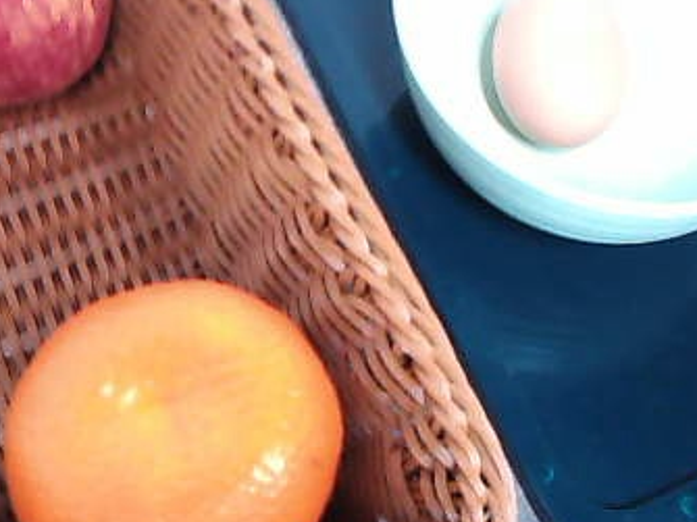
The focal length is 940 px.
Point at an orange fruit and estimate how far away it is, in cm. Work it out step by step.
Position in the image: (171, 431)
Edge pixels: (15, 389), (329, 494)
Size in the image = sqrt((329 - 15)**2 + (494 - 389)**2) = 331 px
Physical size ~ 7.4 cm
Distance = focal length * physical size / size in the image = 940 * 7.4 / 331 = 21.0 cm
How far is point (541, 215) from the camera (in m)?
0.280
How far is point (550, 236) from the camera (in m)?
0.317
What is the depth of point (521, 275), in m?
0.308
